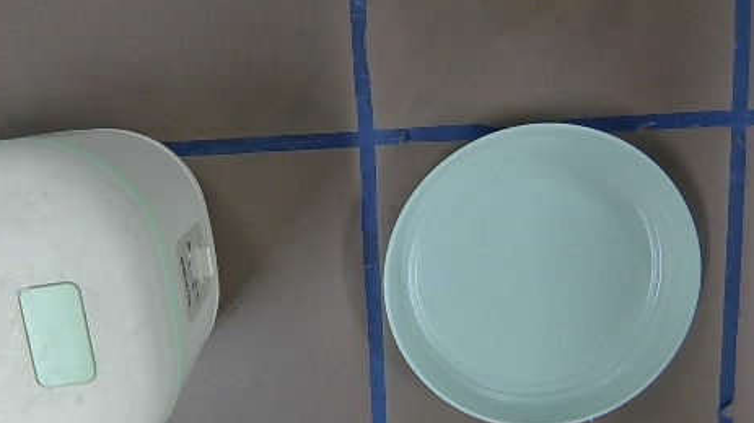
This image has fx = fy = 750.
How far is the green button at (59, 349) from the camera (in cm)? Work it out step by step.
Physical size ≈ 4.4 cm
Edge pixels: (47, 285), (67, 384)
Size in the image = sqrt((67 - 47)^2 + (384 - 285)^2) = 101 px
Depth = focal length * physical size / size in the image = 750 * 4.4 / 101 = 32.7 cm
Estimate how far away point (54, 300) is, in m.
0.32
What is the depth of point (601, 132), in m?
0.46
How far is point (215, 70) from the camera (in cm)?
48.3
